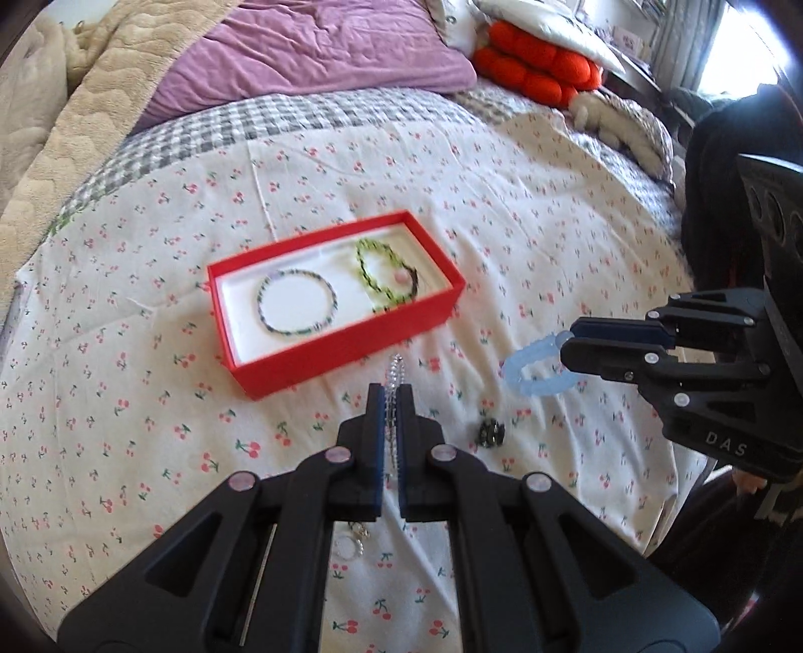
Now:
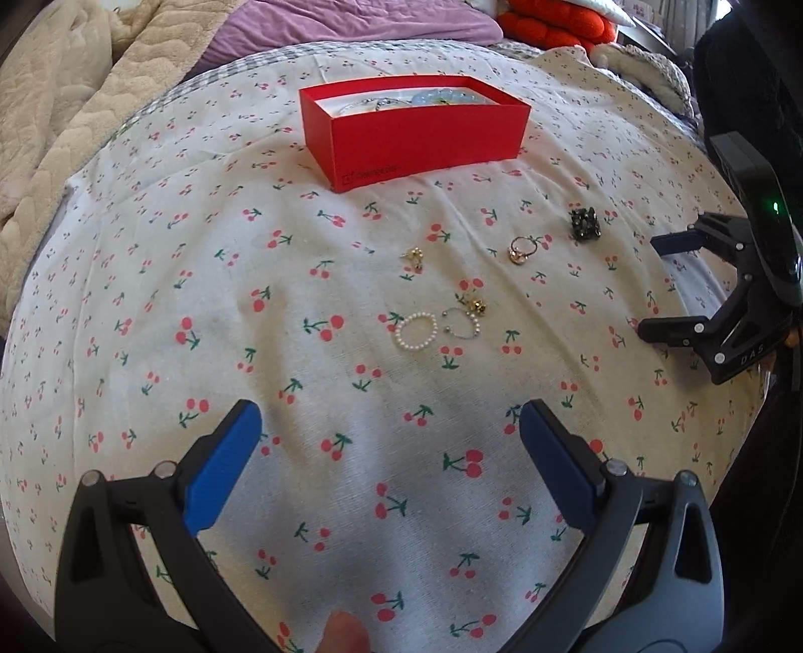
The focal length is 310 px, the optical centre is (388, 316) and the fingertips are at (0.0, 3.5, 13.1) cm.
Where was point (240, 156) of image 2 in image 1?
[163, 330]
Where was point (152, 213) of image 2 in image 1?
[97, 383]
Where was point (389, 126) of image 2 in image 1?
[295, 356]
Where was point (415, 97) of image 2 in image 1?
[337, 259]
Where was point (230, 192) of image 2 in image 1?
[159, 396]
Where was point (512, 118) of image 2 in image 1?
[439, 303]
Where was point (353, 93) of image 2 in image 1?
[269, 259]
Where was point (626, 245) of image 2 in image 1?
[527, 449]
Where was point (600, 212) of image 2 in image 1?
[511, 413]
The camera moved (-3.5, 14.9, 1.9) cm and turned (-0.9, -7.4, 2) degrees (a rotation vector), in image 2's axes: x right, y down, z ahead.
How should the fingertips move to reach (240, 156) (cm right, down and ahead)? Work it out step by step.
Same point in image 1: (163, 330)
Lens distortion: too large to triangulate
Depth by eye ≈ 21.6 cm
Right of the camera ≈ -12.6 cm
Down from the camera ≈ -13.6 cm
From the fingertips = (right, down, depth) - fingertips = (-12.6, -13.6, 21.6) - (0.0, 3.5, 13.1) = (-12.6, -17.1, 8.5) cm
Would the fingertips close on that exact spot? no
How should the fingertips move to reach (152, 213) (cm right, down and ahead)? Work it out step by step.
Same point in image 1: (97, 383)
Lens distortion: too large to triangulate
Depth by eye ≈ 19.1 cm
Right of the camera ≈ -19.6 cm
Down from the camera ≈ -8.6 cm
From the fingertips = (right, down, depth) - fingertips = (-19.6, -8.6, 19.1) - (0.0, 3.5, 13.1) = (-19.6, -12.1, 6.0) cm
Would the fingertips close on that exact spot? no
